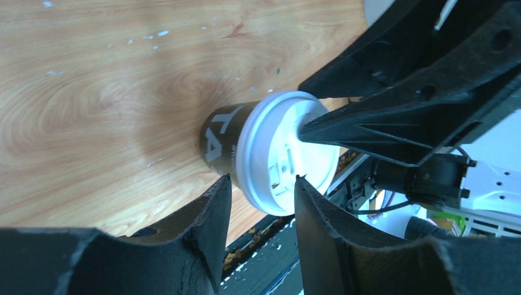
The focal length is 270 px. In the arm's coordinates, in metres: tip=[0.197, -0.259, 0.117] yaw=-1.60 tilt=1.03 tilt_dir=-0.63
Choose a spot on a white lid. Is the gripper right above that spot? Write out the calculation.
White lid: pixel (276, 158)
Where the gripper would land: (244, 176)
Error right in the image ≈ 0.015 m
Error up in the image ≈ 0.011 m
Image right, in the arm's axes = (cos(yaw), sin(yaw)) = (cos(-1.60), sin(-1.60)) = (-0.029, -1.000)
Image up, in the arm's axes = (-sin(yaw), cos(yaw)) = (1.000, -0.029)
Move = error right × image right + error up × image up = 0.015 × (-0.029, -1.000) + 0.011 × (1.000, -0.029) = (0.011, -0.015) m
Goal = tip + move = (0.197, -0.259) + (0.011, -0.015) = (0.208, -0.274) m
Length of the move = √(0.011² + (-0.015)²) = 0.019 m
Lined up (within 0.02 m)? 0.019 < 0.02, so yes
